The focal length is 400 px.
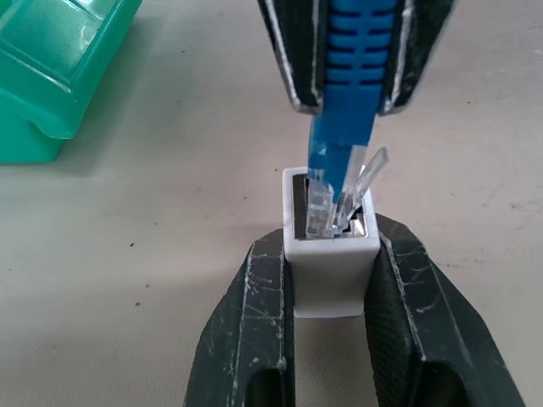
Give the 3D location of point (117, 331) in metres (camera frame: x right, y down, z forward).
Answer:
(-0.037, 0.030, 0.096)

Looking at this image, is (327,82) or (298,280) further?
(298,280)

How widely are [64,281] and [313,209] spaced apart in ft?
0.24

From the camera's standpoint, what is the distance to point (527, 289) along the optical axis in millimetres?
88

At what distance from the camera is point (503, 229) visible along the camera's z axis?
0.321ft

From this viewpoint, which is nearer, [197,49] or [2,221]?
[2,221]

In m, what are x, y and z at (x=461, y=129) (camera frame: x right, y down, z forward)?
(0.057, -0.022, 0.119)

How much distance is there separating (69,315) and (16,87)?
0.195 feet

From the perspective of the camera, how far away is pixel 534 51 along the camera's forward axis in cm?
13.3

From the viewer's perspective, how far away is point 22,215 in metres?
0.12

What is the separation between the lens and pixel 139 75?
15.6 centimetres

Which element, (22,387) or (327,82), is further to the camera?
(22,387)

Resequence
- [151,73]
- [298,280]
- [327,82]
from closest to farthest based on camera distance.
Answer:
[327,82] → [298,280] → [151,73]

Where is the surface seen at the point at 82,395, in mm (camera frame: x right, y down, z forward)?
(-41, 42, 89)

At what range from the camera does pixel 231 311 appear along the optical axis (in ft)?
0.22

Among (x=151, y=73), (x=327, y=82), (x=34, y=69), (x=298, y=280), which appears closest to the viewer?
(x=327, y=82)

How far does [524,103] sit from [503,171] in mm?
29

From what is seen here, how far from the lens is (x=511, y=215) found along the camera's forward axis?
10.0cm

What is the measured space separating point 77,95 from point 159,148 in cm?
2.7

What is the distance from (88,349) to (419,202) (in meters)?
0.09

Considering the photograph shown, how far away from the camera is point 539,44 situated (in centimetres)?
13.5

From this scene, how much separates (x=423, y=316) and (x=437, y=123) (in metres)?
0.08

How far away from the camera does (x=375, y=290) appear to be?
77 mm
